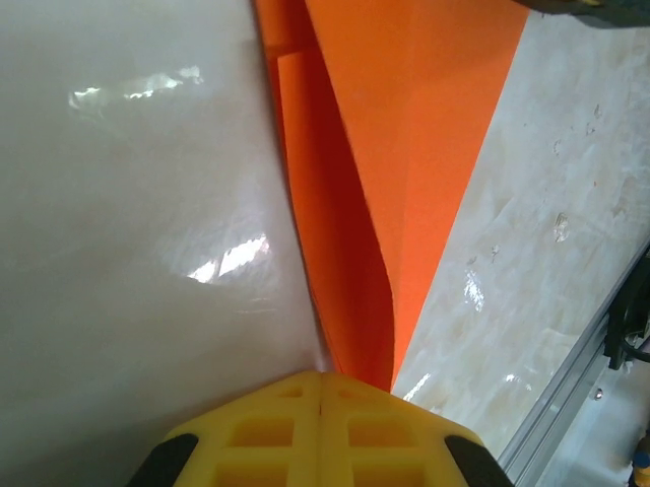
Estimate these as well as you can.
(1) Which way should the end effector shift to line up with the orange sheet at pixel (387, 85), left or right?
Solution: right
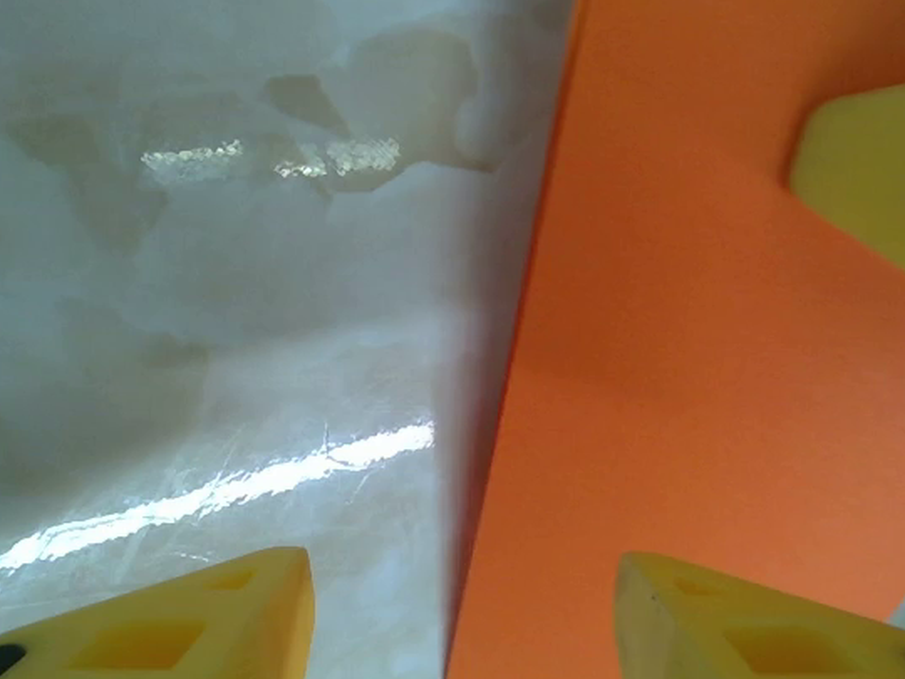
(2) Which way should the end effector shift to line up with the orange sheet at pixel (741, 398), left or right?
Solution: right
